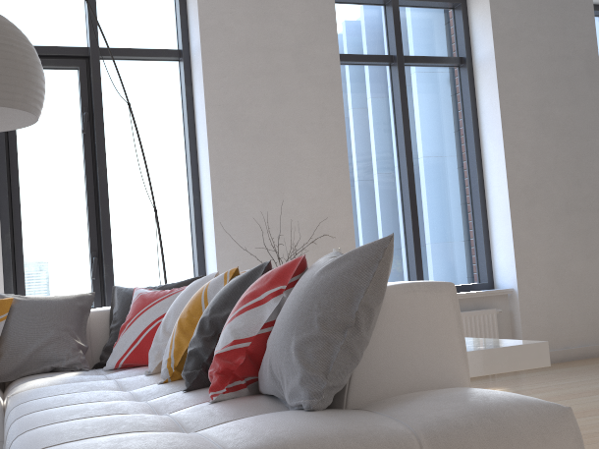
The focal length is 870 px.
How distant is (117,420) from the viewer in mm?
2309

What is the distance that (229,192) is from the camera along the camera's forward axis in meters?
5.91

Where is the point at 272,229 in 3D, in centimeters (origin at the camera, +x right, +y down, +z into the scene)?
(-18, 3, 597)

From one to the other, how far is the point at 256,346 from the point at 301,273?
0.81ft

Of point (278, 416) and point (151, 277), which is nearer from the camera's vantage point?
point (278, 416)

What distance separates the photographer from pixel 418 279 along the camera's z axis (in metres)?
6.66

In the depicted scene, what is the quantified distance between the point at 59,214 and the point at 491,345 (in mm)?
3950

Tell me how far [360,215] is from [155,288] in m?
2.46

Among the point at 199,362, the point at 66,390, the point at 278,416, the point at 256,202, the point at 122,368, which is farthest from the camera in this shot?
the point at 256,202

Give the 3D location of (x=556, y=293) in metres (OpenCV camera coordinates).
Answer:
(2.00, 0.54, 6.64)

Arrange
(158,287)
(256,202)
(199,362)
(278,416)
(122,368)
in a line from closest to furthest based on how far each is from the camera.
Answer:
(278,416), (199,362), (122,368), (158,287), (256,202)

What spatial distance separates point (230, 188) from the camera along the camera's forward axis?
5911 millimetres

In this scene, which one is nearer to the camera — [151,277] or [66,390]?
[66,390]

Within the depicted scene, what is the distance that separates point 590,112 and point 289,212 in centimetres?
272

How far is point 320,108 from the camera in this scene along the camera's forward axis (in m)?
6.17

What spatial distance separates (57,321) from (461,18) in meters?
4.23

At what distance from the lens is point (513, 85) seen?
6.69 metres

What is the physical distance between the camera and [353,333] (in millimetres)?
2196

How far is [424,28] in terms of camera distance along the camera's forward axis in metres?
7.03

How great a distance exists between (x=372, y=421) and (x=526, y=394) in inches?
133

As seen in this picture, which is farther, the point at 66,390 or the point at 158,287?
the point at 158,287

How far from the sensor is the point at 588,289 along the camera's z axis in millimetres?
6736

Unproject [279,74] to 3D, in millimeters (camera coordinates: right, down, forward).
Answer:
(-137, -1047, 6097)
